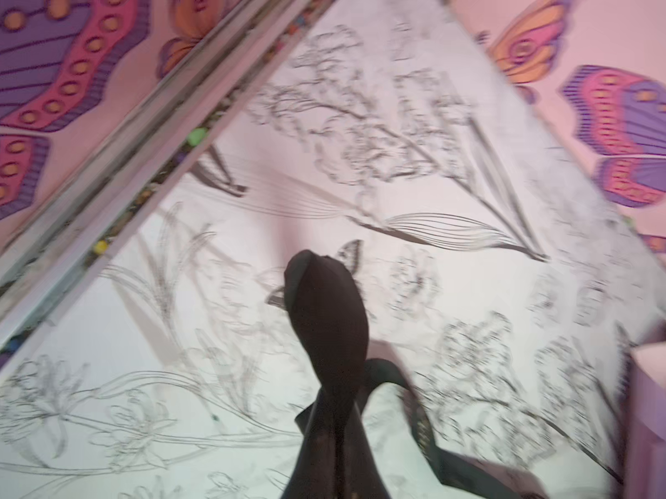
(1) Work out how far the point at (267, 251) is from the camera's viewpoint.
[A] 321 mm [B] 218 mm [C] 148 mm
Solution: B
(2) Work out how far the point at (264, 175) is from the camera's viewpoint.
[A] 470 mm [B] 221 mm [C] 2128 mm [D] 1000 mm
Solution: B
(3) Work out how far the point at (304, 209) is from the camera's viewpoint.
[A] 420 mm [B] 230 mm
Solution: B
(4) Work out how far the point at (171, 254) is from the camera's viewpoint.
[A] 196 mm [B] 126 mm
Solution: A
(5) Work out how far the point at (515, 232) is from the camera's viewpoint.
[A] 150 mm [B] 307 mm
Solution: B
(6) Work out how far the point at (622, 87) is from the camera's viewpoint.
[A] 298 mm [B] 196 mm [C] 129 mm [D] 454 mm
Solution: A
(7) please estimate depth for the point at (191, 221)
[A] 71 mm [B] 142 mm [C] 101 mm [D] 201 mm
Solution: D
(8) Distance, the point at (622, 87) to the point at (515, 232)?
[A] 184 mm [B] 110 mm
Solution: A
